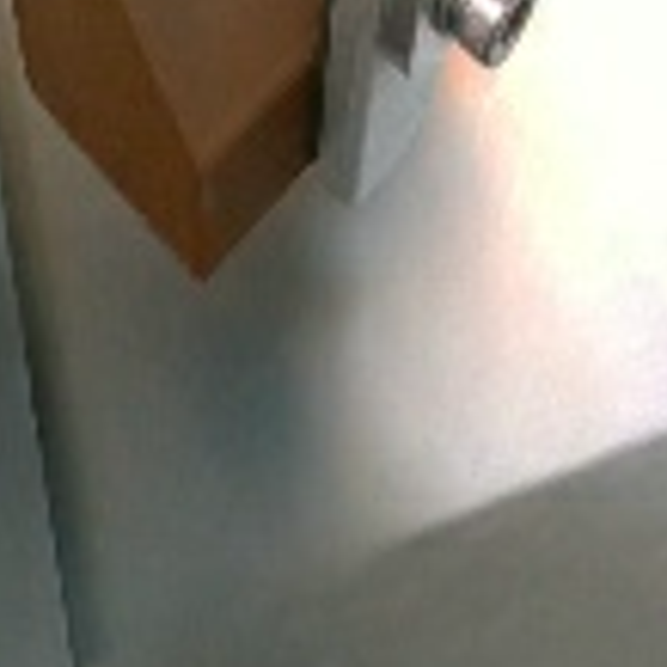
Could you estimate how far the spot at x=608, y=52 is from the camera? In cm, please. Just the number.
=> 19.3
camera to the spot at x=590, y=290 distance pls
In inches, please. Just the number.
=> 6.7
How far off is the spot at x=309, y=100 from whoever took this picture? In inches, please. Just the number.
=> 4.9
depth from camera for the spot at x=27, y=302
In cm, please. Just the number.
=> 16.0
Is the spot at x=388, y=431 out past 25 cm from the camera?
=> No.
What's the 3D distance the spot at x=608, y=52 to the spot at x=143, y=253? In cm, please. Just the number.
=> 9.7
